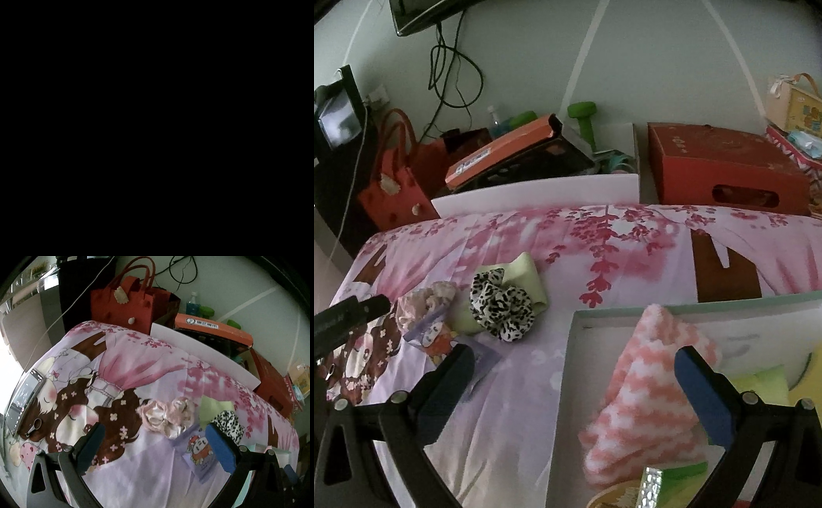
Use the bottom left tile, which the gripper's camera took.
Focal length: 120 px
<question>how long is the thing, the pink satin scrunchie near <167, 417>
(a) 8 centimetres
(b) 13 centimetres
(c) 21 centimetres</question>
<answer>(a) 8 centimetres</answer>
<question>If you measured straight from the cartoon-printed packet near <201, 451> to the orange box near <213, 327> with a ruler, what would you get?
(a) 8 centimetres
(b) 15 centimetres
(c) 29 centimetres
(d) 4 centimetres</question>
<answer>(c) 29 centimetres</answer>
